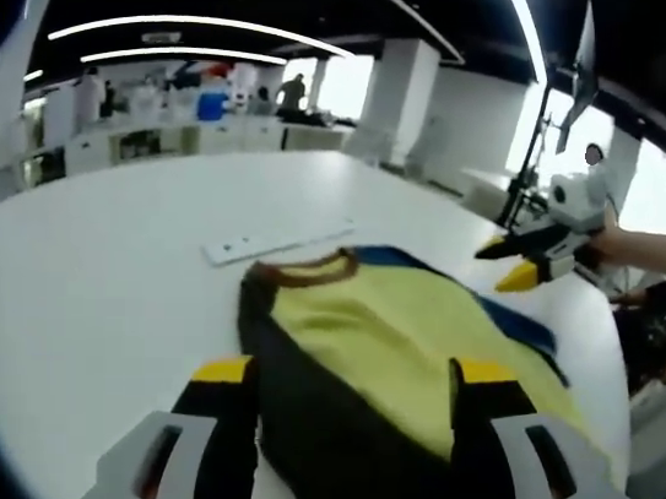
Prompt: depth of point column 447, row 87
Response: Point column 447, row 87 sits about 3.945 m away.

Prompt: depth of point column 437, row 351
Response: Point column 437, row 351 sits about 0.224 m away.

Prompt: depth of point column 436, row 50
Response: Point column 436, row 50 sits about 3.376 m away.

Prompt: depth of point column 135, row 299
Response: Point column 135, row 299 sits about 0.212 m away.

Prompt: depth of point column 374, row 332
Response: Point column 374, row 332 sits about 0.236 m away.

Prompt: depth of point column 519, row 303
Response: Point column 519, row 303 sits about 0.335 m away.

